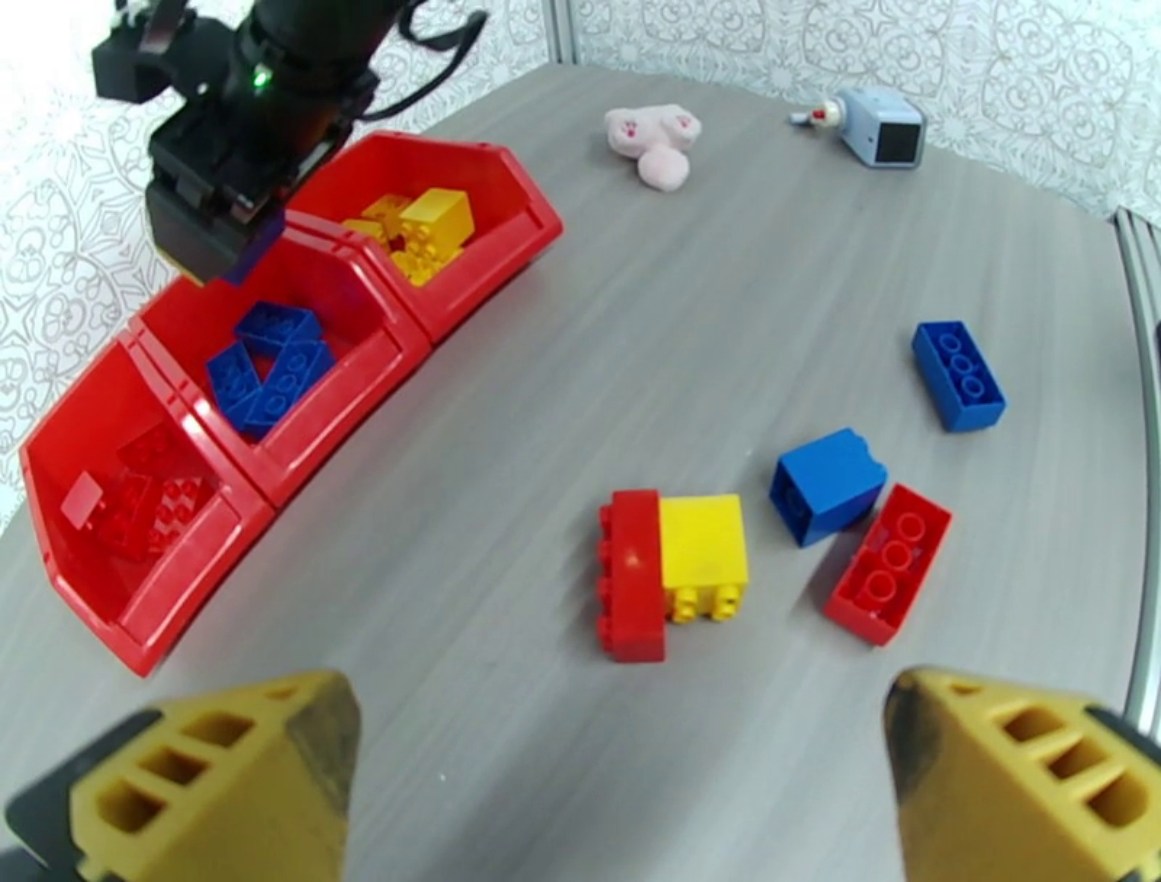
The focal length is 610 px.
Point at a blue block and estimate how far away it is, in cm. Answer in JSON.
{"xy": [965, 393], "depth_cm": 27.3}
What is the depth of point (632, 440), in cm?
29.8
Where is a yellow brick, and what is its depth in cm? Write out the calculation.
Position in the image: (703, 534)
Opposite edges: (700, 498), (707, 614)
Size in pixels = sqrt((707 - 700)^2 + (614 - 498)^2) = 116 px
True size: about 4.7 cm
Depth = focal length * true size / size in pixels = 610 * 4.7 / 116 = 24.7 cm
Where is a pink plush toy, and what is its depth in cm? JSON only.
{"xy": [655, 135], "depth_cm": 43.7}
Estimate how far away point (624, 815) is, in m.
0.191
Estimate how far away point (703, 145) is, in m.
0.487
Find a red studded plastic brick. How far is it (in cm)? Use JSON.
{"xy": [877, 592], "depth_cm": 22.3}
